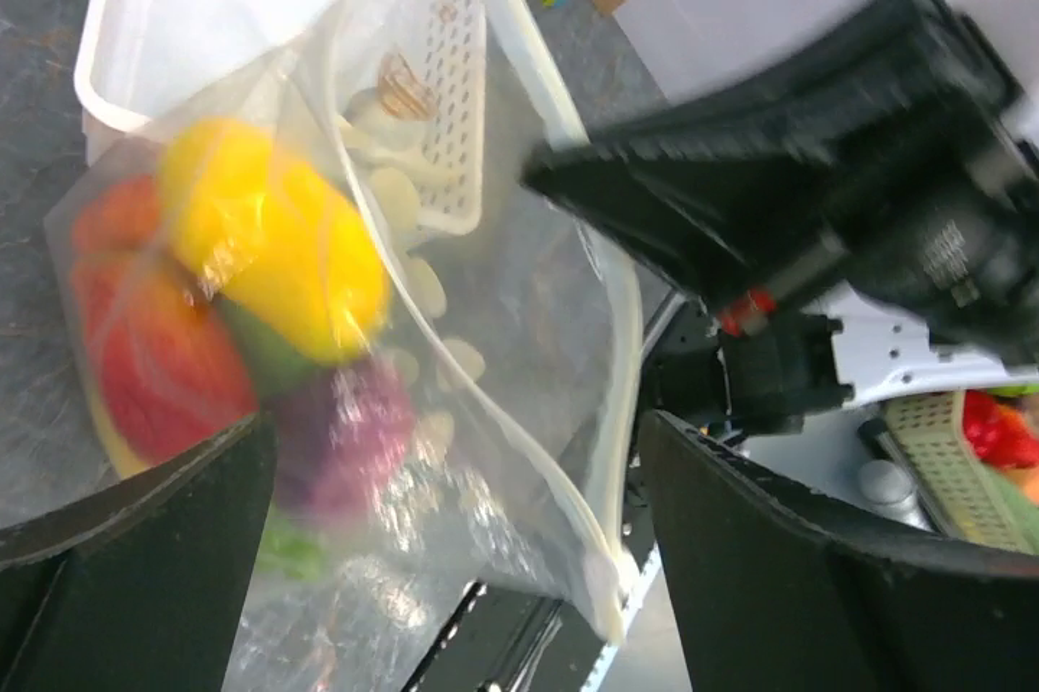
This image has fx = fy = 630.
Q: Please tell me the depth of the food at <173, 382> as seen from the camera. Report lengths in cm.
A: 23.6 centimetres.
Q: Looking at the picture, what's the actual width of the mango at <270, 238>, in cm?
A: 5.5 centimetres.
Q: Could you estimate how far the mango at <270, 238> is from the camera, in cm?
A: 22.2 centimetres.
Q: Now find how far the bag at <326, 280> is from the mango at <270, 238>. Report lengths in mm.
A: 25 millimetres.
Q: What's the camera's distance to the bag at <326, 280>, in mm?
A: 220 millimetres.
